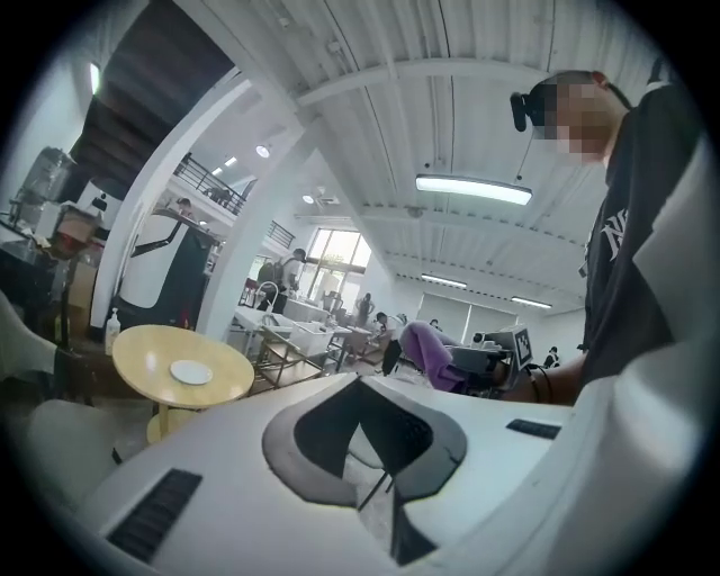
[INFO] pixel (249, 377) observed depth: 22 inches.
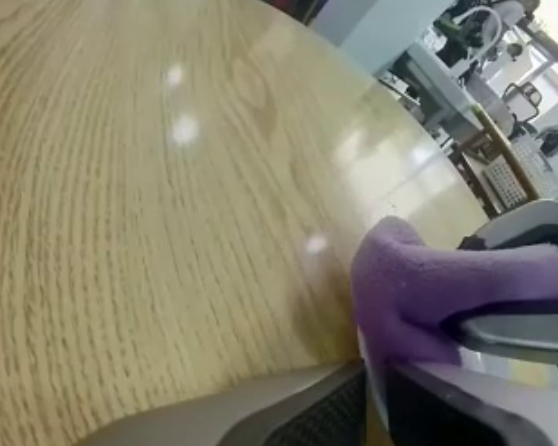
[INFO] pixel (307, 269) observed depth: 5 inches.
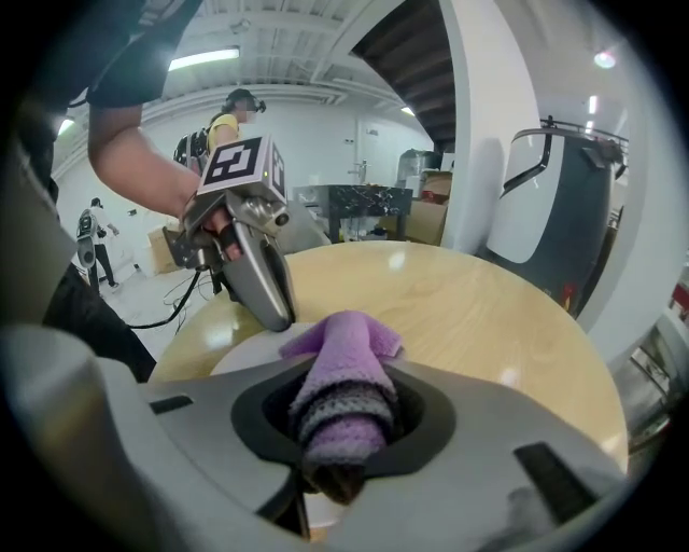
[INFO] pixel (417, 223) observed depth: 39 inches.
